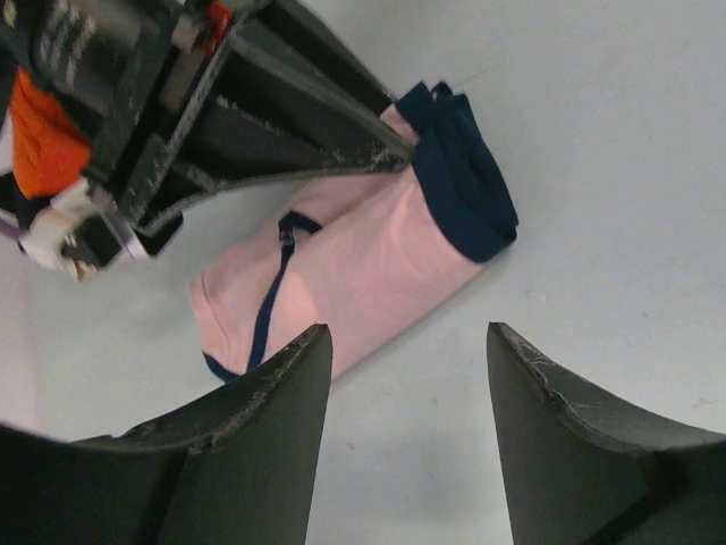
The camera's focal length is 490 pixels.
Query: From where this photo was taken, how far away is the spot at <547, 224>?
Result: Somewhere near 0.186 m.
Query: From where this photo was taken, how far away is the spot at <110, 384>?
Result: Somewhere near 0.457 m.
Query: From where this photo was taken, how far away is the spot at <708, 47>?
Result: Somewhere near 0.148 m.
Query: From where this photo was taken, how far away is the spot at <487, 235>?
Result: Somewhere near 0.189 m.
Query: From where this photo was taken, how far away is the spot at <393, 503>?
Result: Somewhere near 0.240 m.
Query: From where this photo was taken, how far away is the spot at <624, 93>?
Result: Somewhere near 0.166 m.
